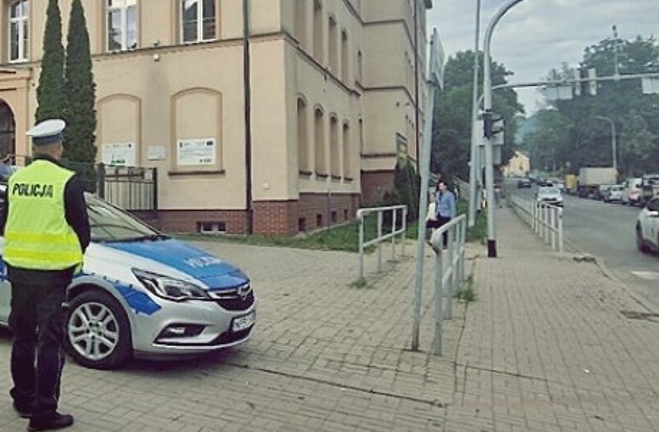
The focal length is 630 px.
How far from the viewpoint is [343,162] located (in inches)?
958

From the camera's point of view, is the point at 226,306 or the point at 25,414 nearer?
the point at 25,414

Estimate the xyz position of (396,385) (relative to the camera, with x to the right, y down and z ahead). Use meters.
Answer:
(0.57, 1.41, 5.22)

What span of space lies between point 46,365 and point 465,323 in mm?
5025

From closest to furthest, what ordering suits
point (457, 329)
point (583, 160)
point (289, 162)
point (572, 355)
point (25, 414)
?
point (25, 414) < point (572, 355) < point (457, 329) < point (289, 162) < point (583, 160)

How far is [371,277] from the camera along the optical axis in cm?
1083

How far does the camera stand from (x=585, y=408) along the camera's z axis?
15.6 ft

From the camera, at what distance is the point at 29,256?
3984 millimetres

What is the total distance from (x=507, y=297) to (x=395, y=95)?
75.9ft

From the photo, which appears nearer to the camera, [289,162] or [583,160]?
[289,162]

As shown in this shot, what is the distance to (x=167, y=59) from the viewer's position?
18241 millimetres

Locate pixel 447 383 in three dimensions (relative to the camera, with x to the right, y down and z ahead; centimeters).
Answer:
(101, 143, 531)

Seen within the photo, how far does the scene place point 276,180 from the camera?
55.6 feet

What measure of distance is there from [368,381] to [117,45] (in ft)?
55.2

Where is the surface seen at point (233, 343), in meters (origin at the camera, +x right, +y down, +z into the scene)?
(-0.80, 1.07, 5.39)

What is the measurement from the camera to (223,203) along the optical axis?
1749cm

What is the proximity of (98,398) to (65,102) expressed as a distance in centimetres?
1434

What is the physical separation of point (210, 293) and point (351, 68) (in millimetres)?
22494

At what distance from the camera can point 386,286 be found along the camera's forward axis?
998cm

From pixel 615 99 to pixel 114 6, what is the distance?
64456mm

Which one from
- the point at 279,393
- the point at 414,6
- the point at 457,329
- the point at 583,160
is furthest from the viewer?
the point at 583,160

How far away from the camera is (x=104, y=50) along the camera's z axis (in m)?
19.1

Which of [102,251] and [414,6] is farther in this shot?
[414,6]
